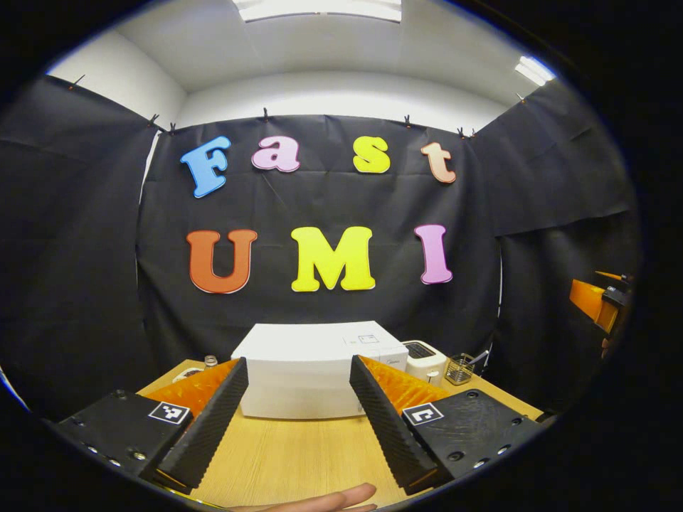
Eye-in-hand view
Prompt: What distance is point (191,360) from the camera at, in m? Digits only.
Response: 0.702

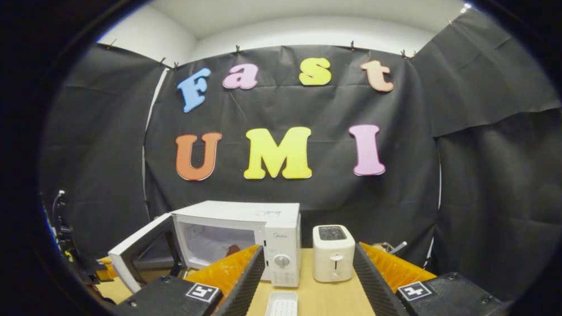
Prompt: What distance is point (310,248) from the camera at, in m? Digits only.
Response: 0.726

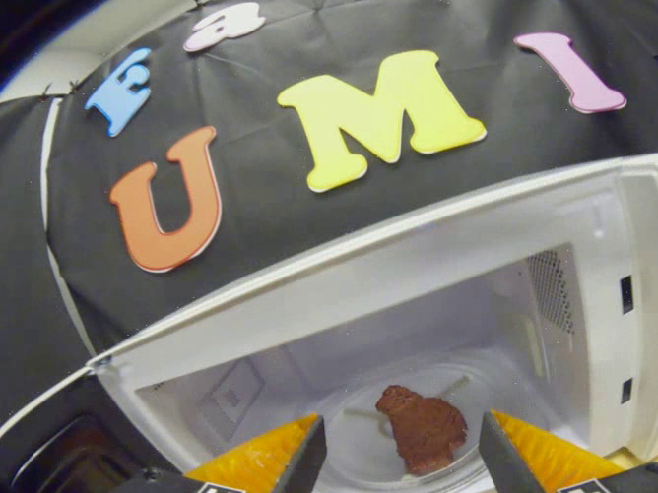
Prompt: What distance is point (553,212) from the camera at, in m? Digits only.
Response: 0.121

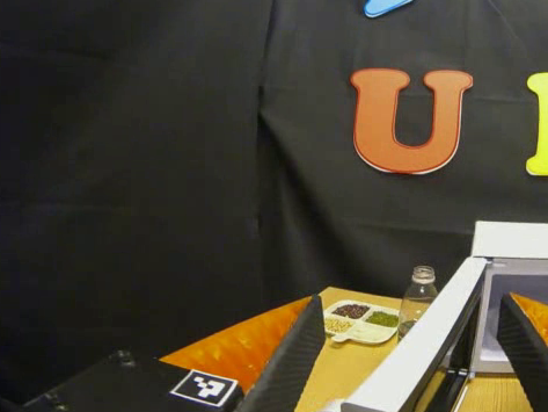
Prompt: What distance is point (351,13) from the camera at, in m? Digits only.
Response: 0.882

